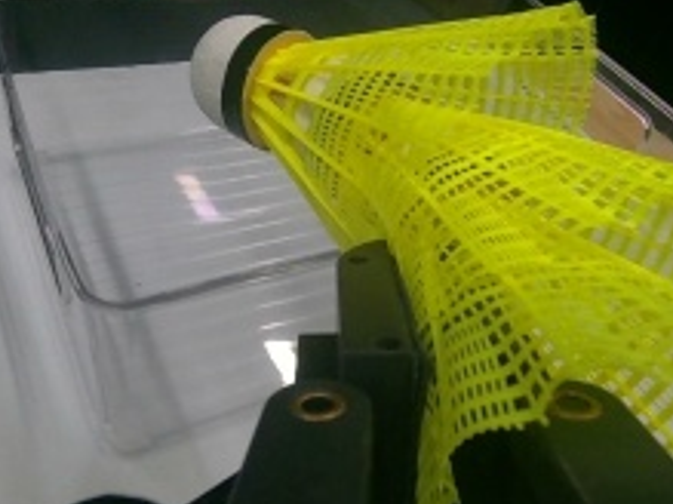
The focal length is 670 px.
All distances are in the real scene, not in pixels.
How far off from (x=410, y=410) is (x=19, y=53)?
0.854ft

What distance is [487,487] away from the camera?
0.075 m

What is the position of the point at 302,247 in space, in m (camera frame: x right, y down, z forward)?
(-0.015, -0.002, 0.297)

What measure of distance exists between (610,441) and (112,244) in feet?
0.793

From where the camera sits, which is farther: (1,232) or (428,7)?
(428,7)

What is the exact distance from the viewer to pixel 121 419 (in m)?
0.215

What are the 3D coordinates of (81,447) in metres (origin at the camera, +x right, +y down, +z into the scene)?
(-0.082, 0.063, 0.215)

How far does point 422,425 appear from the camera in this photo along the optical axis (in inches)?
3.16

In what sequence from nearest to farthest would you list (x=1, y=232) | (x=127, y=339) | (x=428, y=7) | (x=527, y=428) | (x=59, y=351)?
(x=527, y=428)
(x=127, y=339)
(x=59, y=351)
(x=1, y=232)
(x=428, y=7)

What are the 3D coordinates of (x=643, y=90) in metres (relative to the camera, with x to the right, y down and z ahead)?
(0.141, -0.074, 0.303)

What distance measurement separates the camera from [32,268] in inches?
10.20

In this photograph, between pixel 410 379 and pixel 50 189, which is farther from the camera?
pixel 50 189

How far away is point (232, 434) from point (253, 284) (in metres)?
0.073

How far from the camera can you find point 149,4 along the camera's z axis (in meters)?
0.280

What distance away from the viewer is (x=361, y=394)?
0.235 feet

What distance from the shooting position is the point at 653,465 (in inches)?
2.42

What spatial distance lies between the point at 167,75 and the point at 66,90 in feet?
0.156

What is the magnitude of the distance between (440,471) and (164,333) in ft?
0.391

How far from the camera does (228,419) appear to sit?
0.232 meters

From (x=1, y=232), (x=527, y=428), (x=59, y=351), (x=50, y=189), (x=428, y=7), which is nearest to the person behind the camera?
(x=527, y=428)

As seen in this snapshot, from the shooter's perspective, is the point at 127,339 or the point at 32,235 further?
the point at 32,235

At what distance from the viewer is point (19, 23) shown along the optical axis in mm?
258
